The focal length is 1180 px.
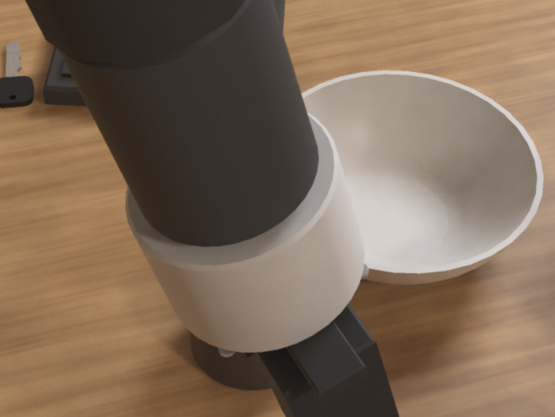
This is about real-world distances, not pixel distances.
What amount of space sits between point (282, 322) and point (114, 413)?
0.784 ft

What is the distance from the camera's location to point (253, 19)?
248 millimetres

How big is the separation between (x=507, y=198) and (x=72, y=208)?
221mm

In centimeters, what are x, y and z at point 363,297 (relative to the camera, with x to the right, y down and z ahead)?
(4.2, 4.3, 57.2)

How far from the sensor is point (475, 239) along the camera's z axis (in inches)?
23.08

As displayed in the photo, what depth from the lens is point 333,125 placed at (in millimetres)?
620

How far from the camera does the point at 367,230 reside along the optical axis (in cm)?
59.6

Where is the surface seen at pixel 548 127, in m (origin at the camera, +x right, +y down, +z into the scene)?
(0.151, -0.045, 0.656)

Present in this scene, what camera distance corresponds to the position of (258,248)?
11.34 inches

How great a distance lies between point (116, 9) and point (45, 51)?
481 millimetres

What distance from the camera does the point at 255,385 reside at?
53.1cm

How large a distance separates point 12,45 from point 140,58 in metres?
0.477

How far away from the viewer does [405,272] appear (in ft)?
1.732

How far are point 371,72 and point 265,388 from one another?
0.183 metres

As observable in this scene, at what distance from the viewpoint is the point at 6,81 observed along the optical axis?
66.9 centimetres

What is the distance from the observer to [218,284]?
29.3cm

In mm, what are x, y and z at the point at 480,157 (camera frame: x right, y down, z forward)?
(105, -26, 611)

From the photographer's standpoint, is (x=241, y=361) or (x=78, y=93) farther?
(x=78, y=93)

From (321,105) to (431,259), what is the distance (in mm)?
100
